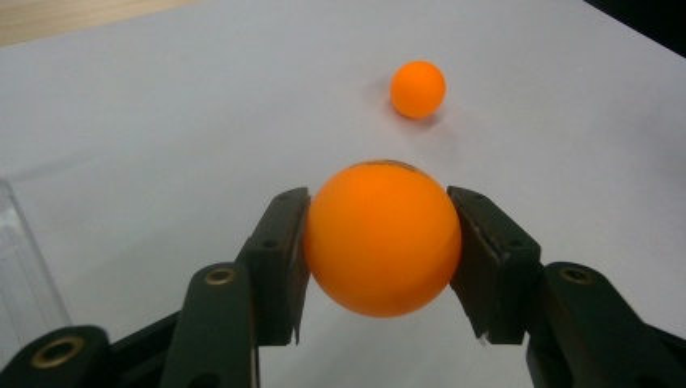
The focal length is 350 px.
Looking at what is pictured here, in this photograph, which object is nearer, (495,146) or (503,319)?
(503,319)

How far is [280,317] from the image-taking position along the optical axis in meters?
0.073

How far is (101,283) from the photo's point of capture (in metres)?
0.167

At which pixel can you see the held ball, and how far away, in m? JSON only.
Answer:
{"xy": [382, 236], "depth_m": 0.070}

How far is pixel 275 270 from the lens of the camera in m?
0.071

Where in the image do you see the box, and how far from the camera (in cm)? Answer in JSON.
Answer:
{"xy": [25, 267], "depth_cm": 16.5}

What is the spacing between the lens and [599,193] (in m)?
0.260

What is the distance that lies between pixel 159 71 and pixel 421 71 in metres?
0.184

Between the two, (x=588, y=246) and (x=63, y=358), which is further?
(x=588, y=246)

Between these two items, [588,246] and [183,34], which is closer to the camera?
[588,246]

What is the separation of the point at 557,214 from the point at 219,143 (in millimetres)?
232

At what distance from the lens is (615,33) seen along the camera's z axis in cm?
40.2

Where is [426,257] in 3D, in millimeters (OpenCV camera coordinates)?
(17, 13, 74)

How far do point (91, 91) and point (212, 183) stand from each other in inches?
4.25

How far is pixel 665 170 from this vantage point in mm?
287

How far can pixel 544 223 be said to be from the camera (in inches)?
9.26

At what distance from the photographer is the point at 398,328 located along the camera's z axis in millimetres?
181

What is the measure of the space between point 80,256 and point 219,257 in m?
0.066

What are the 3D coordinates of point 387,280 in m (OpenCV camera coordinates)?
(0.009, 0.018, 0.074)
